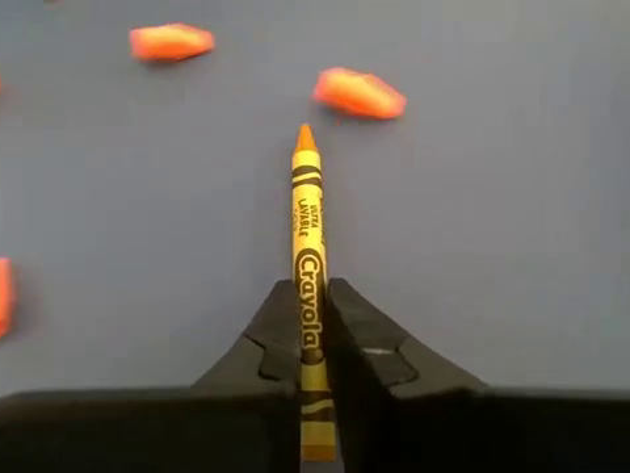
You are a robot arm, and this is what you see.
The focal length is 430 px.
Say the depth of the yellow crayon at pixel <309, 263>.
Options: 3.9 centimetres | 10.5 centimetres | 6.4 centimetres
10.5 centimetres
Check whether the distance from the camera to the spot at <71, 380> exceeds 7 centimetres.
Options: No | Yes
Yes
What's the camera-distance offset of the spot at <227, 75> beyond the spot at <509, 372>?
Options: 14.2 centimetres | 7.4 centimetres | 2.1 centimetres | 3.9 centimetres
3.9 centimetres
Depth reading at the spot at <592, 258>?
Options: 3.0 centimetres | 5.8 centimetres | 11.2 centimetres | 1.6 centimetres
11.2 centimetres
